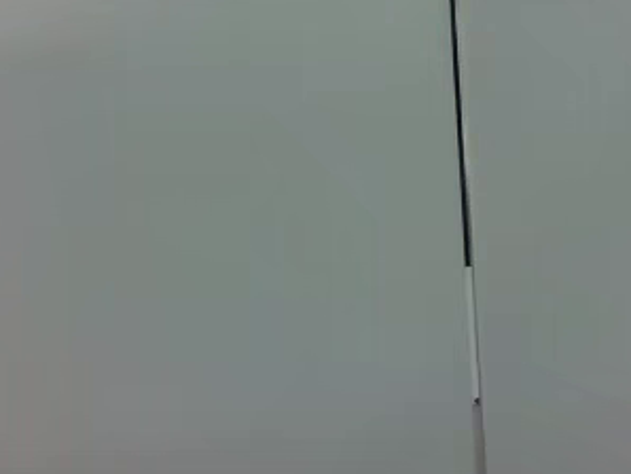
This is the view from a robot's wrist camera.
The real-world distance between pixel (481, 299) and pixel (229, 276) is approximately 6 inches.
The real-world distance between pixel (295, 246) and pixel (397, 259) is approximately 2 inches.
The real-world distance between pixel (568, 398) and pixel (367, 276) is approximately 5 inches.
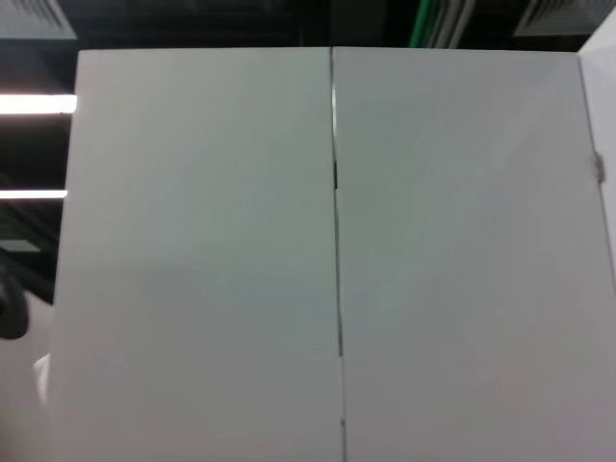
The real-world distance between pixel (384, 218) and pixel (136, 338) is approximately 15 inches.
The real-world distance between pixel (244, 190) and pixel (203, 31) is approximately 112 inches.
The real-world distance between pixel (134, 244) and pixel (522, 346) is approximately 22 inches.
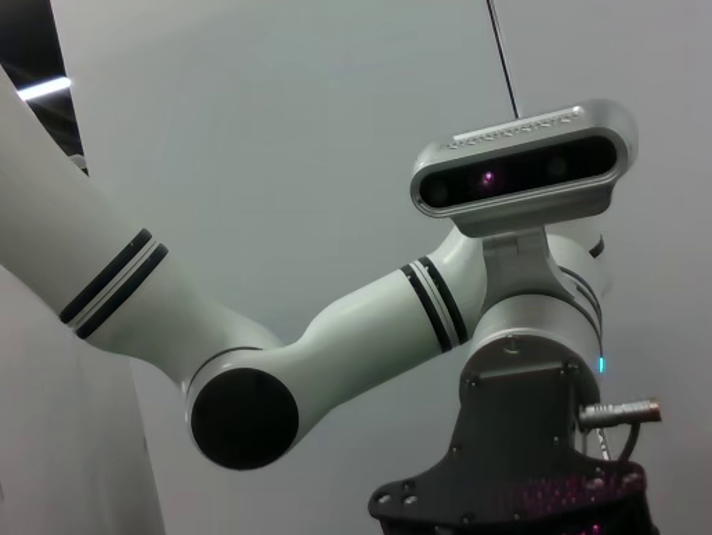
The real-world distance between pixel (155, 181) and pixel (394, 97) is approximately 9 inches.
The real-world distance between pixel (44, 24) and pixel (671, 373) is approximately 164 inches.
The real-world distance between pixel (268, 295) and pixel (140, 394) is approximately 6 inches.
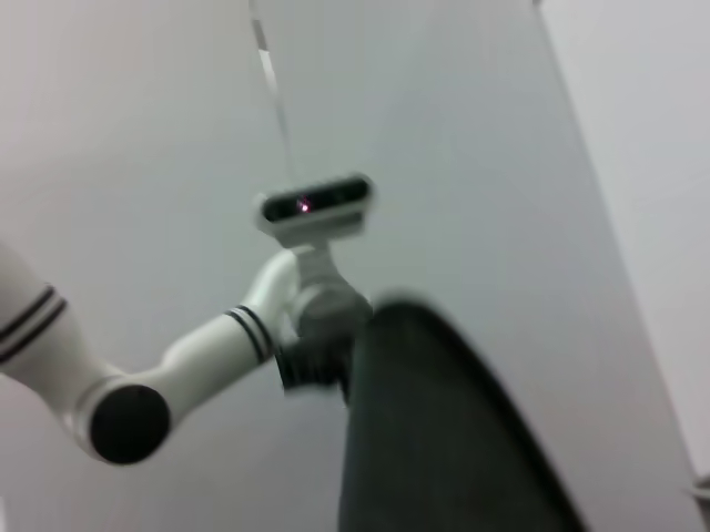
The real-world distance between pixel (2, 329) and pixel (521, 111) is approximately 28 inches.
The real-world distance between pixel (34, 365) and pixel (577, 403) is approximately 25 inches.
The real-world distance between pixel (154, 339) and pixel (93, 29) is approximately 15 inches.
